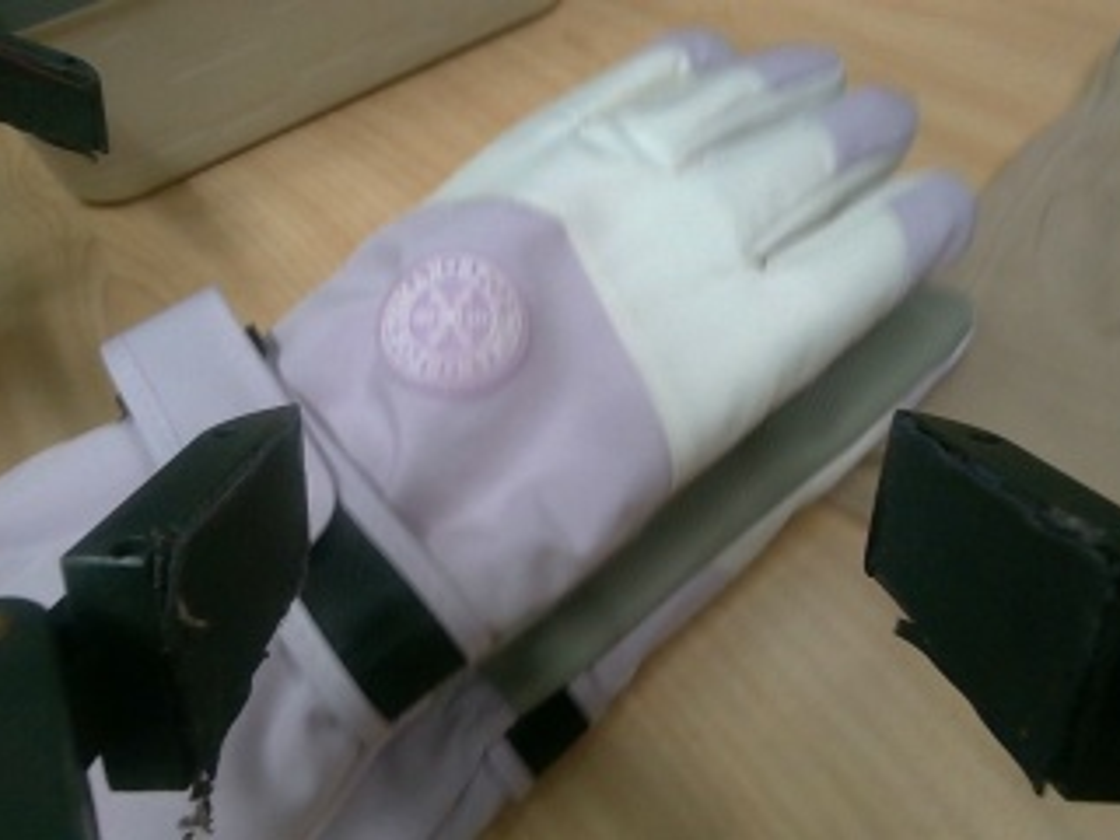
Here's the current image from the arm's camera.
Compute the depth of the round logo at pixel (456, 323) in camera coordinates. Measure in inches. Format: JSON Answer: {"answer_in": 5.7}
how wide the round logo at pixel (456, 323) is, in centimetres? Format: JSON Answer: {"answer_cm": 2.8}
